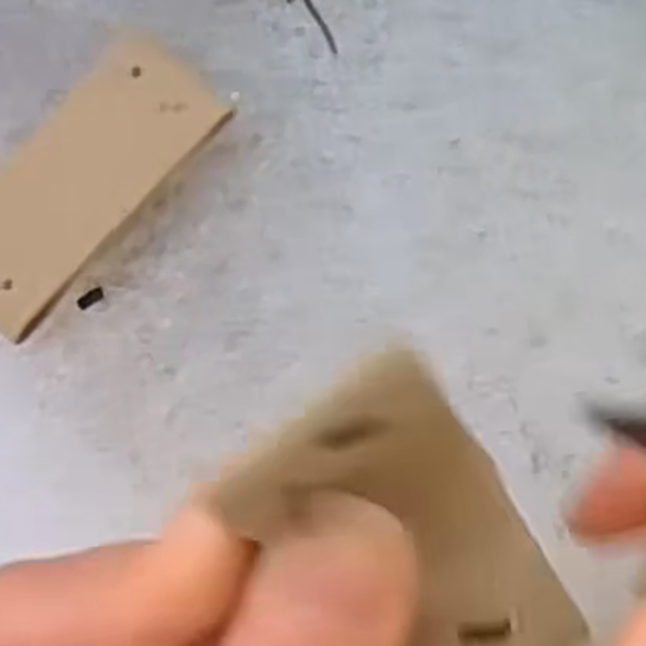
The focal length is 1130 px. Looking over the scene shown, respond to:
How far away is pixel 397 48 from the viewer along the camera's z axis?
0.217m

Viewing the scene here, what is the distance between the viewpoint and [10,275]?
0.214m

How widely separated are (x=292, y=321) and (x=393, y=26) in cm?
6.1

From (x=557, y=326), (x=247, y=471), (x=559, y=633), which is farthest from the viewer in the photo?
(x=557, y=326)

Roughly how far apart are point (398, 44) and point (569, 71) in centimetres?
3.3

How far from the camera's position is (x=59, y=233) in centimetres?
21.3

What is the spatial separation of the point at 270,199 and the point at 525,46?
0.057 metres

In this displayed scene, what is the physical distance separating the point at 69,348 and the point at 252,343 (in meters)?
0.035

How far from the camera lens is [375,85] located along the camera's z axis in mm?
217

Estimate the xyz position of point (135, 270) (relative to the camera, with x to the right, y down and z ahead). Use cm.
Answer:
(-3.6, -1.0, 21.9)

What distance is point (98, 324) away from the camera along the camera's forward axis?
0.717 ft

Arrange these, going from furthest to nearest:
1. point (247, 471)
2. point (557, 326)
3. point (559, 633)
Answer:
point (557, 326) → point (559, 633) → point (247, 471)

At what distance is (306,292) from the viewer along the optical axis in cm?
21.5

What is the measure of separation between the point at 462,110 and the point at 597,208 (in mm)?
32

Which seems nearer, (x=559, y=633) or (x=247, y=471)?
(x=247, y=471)

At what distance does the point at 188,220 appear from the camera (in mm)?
219

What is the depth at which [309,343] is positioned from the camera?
21.4 centimetres

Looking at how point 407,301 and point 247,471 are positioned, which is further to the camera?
point 407,301

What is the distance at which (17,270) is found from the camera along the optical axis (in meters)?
0.214

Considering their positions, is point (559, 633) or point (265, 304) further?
point (265, 304)

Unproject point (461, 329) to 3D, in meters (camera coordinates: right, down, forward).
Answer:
(0.026, 0.001, 0.212)

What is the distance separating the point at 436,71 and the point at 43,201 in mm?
79

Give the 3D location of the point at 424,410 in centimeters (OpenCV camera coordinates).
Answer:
(1.1, 1.0, 12.5)
